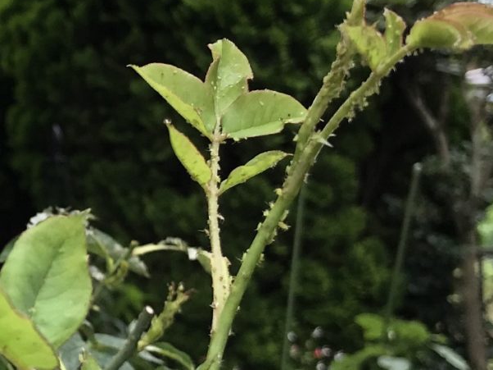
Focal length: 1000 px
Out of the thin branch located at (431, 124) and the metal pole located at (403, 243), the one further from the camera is the thin branch.
